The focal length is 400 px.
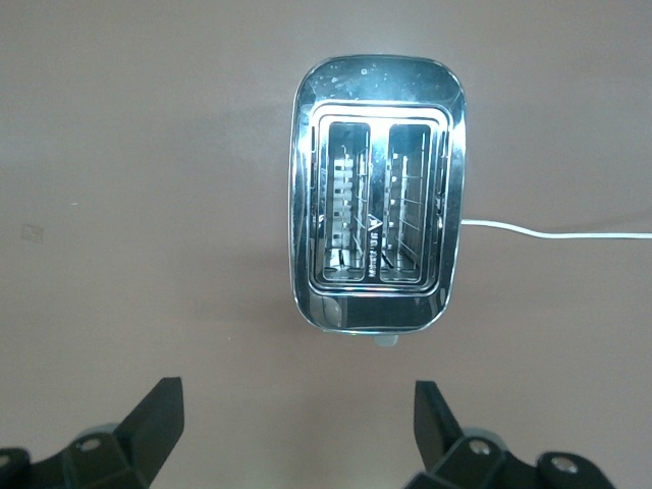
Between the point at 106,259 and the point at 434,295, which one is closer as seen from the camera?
the point at 434,295

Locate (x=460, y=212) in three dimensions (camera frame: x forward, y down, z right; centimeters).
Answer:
(35.7, -3.1, 12.0)

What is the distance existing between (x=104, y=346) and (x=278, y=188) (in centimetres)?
34.3

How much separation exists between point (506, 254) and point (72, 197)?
60.0 centimetres

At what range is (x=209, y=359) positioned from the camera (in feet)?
1.875

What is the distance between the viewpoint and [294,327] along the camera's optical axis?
0.564m

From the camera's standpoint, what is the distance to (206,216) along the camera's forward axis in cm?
53.6

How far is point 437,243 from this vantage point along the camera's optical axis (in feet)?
1.190

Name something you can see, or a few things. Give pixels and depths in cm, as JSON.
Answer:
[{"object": "toaster", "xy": [377, 80], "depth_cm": 33.0}]

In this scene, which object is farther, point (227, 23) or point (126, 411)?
point (126, 411)

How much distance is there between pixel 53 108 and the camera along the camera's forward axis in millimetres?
511

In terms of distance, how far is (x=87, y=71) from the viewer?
0.504m

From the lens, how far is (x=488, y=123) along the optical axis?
0.517 meters

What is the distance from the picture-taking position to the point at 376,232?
354 millimetres

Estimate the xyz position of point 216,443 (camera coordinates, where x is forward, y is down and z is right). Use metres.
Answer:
(0.595, 0.300, -0.170)

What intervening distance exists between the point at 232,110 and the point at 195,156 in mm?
79

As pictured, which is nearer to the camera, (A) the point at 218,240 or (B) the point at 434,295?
(B) the point at 434,295

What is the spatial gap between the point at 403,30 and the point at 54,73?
45.2 cm
